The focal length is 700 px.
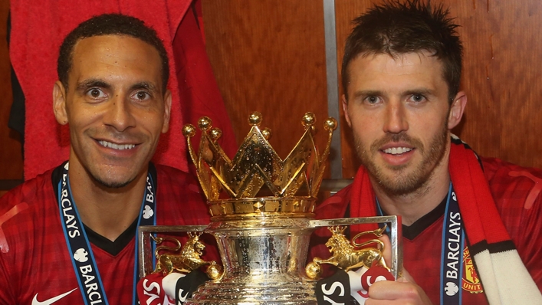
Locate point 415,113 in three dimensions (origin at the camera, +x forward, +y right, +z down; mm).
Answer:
(1318, 273, -73)

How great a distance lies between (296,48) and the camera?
1.75 metres

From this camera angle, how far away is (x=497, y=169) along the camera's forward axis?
1.46 metres

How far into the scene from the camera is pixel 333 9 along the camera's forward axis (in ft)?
5.63

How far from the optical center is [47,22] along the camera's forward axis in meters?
1.61

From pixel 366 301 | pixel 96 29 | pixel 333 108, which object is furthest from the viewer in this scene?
pixel 333 108

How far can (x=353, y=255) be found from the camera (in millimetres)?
1062

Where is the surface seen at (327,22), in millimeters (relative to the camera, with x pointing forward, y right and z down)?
(1724, 140, -320)

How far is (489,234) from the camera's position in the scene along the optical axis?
1.28 m

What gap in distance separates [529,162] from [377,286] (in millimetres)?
795

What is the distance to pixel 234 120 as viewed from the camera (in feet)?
6.03

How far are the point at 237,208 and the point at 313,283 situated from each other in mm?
165

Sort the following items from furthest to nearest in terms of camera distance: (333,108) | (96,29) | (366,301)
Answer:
(333,108), (96,29), (366,301)

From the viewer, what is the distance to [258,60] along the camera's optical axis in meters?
1.79

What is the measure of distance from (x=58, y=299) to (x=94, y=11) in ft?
2.12

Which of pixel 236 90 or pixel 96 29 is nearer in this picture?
pixel 96 29

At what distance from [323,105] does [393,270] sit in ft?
2.50

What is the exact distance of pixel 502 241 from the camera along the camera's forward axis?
4.12ft

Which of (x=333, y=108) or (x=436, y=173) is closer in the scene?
(x=436, y=173)

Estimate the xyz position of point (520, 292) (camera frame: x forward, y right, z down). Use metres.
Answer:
(1.20, 0.43, 0.24)

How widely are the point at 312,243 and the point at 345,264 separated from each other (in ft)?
1.27

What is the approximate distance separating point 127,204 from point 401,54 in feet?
2.17
